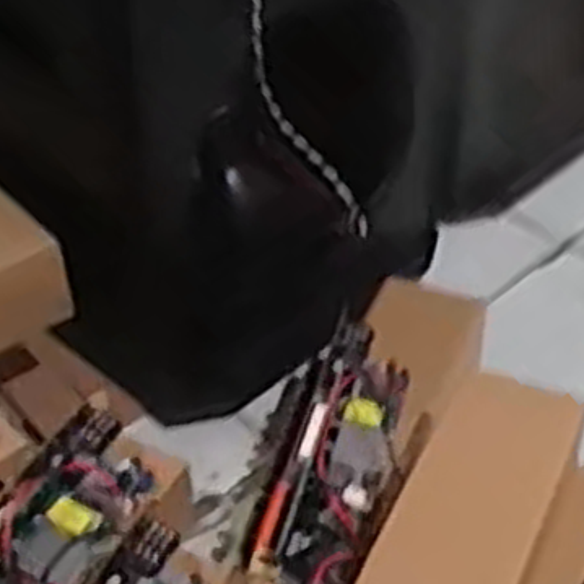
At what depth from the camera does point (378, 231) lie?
1104 mm

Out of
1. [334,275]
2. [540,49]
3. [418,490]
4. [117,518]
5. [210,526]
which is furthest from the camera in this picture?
[540,49]

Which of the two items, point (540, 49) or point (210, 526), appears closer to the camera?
point (210, 526)

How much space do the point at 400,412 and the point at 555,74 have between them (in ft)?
1.584

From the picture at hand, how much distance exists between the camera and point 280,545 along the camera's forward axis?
2.653 feet

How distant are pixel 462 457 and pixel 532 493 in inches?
1.98

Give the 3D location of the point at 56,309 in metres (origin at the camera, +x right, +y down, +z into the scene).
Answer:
(-0.182, 0.014, 0.935)

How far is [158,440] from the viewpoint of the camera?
1.022m

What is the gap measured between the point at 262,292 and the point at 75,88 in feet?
0.915

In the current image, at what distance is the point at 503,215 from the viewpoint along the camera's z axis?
1.229 m

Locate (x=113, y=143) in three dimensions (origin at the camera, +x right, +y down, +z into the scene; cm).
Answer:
(-17.4, -14.4, 118.3)

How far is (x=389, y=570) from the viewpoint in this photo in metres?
0.741

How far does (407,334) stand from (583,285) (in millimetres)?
265

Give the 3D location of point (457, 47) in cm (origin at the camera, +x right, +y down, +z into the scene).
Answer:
(15.5, -22.8, 114.8)

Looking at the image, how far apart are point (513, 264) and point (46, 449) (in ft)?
1.769

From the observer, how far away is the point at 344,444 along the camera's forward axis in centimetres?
87.8

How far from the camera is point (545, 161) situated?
1.307m

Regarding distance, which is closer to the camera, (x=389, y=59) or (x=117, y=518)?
(x=117, y=518)

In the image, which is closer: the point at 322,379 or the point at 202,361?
the point at 322,379

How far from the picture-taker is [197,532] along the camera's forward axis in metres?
0.949

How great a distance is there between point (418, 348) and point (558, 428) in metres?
0.212

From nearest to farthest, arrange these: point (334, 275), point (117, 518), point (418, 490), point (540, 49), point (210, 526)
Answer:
point (418, 490)
point (117, 518)
point (210, 526)
point (334, 275)
point (540, 49)

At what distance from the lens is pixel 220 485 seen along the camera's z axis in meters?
1.001
